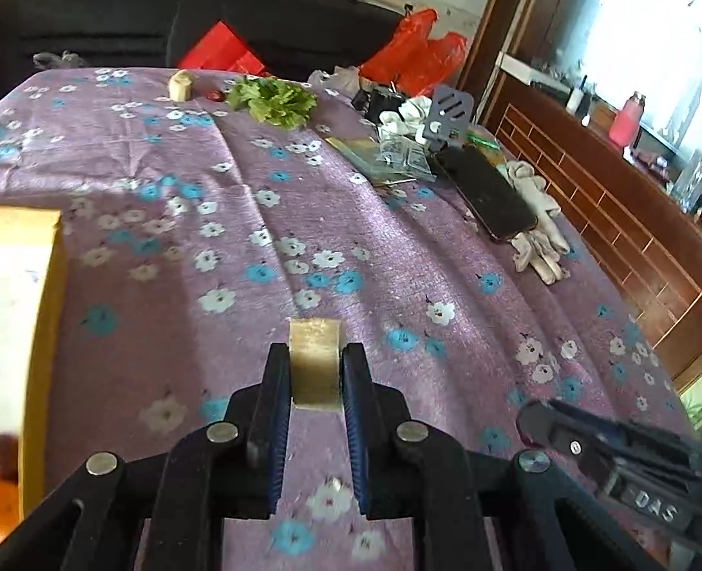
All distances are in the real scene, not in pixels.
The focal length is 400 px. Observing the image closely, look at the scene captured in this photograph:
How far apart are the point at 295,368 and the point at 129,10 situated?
1512 millimetres

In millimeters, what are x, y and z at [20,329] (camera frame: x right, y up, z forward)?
(-216, -35, 194)

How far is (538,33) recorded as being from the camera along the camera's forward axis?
118.1cm

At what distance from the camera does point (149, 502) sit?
6.4 centimetres

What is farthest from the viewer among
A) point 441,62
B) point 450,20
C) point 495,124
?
point 450,20

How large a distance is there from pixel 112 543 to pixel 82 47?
156.1 centimetres

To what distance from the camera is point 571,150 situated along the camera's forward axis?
1.015 metres

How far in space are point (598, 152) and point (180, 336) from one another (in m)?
1.130

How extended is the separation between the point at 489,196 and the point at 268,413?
45.6 centimetres

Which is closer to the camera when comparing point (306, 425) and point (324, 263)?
point (306, 425)

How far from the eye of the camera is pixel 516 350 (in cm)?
33.0

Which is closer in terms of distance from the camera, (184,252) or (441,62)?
(184,252)

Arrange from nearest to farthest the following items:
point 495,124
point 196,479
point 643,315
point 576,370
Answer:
point 196,479, point 576,370, point 643,315, point 495,124

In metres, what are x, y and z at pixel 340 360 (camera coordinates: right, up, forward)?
(-0.003, -0.023, 0.119)

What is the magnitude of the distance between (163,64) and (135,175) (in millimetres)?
1118

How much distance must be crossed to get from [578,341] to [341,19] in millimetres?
1440

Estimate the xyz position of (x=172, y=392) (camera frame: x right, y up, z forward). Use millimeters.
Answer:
(-106, -67, 217)

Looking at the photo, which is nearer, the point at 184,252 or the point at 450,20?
the point at 184,252

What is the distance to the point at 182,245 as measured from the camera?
0.984ft

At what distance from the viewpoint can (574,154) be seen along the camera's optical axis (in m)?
1.004

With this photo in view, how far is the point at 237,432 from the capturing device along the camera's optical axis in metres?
0.081

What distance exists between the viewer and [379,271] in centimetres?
35.4

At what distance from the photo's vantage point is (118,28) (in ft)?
3.278
